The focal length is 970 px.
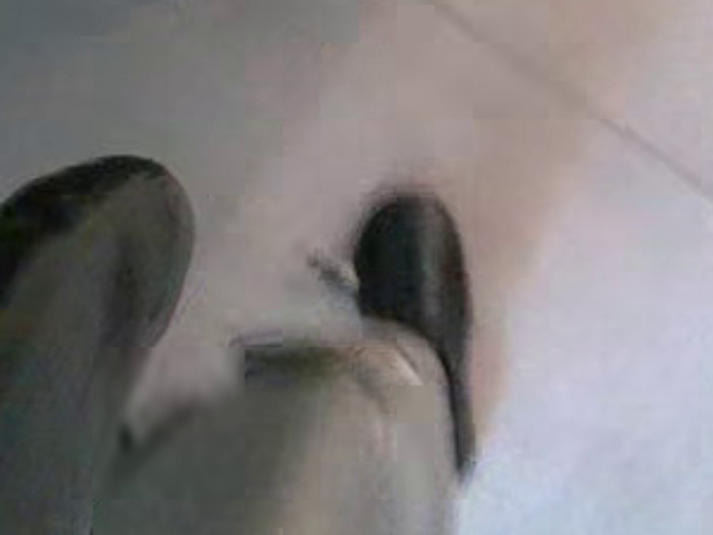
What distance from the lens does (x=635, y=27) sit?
58.2 centimetres

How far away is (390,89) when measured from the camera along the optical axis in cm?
61.4

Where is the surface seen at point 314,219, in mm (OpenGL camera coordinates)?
(-27, 32, -636)

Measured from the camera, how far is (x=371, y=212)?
24.77 inches

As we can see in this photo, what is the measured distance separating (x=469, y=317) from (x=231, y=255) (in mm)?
163

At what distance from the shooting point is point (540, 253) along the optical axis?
0.614 meters

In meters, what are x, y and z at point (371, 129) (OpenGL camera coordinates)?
(0.010, 0.091, -0.621)

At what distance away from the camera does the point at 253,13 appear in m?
0.621

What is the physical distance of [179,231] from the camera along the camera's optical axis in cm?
10.8

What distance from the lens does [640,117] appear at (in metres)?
0.590

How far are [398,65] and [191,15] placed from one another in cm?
14.3

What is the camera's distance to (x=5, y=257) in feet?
0.242

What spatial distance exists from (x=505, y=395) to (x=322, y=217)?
0.543 ft

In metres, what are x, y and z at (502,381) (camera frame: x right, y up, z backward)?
(0.094, -0.072, -0.627)

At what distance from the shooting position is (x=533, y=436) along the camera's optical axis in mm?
628

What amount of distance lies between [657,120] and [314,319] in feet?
0.843
